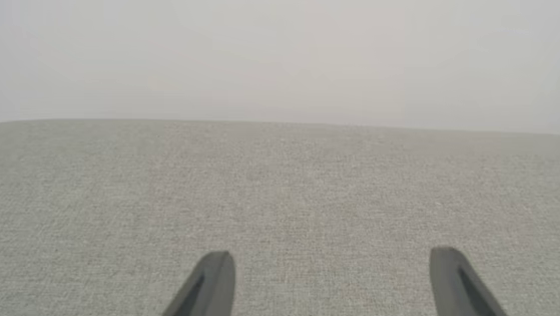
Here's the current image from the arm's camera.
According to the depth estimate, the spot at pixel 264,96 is 0.694 metres from the camera.
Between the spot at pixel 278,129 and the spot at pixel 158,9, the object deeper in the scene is the spot at pixel 158,9.
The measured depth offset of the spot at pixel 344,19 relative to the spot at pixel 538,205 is 0.308 metres.
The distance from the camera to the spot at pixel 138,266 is 0.292 metres.
